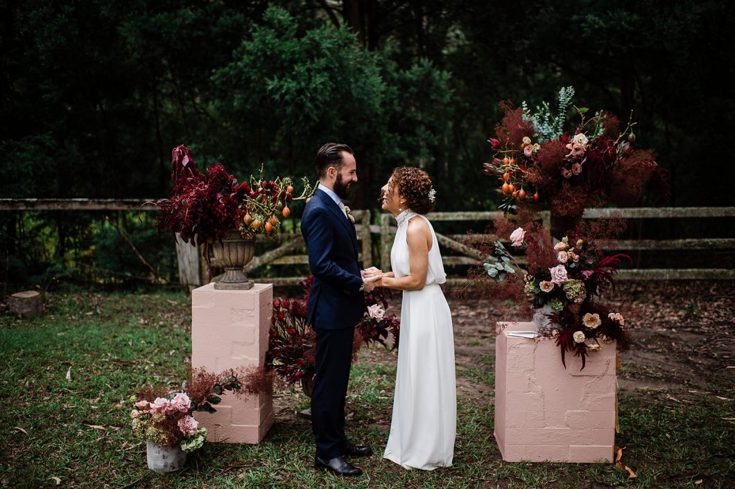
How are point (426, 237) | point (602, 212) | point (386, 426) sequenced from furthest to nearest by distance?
point (602, 212) > point (386, 426) > point (426, 237)

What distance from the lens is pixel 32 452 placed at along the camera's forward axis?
4.30 meters

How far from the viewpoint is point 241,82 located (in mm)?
9719

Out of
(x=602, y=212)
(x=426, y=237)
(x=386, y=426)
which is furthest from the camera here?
(x=602, y=212)

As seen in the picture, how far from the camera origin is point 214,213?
426cm

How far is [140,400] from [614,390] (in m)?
3.37

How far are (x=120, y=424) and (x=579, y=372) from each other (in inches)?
145

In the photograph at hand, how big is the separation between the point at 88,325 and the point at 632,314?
6438 mm

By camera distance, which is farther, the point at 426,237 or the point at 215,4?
the point at 215,4

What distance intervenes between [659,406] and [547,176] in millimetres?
2525

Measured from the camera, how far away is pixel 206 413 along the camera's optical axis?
450 cm

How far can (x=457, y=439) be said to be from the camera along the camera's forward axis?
466 centimetres

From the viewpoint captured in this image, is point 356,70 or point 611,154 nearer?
point 611,154

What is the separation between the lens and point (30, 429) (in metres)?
4.64

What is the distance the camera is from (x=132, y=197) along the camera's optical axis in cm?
1142

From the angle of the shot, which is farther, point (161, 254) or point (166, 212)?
point (161, 254)

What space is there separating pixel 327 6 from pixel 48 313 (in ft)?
26.3

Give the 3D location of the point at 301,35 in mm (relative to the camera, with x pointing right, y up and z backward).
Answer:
(-1225, 3909, -10836)

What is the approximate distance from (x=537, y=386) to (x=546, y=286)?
746 mm

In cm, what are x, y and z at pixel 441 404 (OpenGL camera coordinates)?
(52, -113, -408)

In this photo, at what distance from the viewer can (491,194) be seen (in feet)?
40.7

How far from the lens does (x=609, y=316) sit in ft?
13.4

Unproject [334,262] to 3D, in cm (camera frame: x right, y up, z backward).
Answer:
(-22, -13, -395)
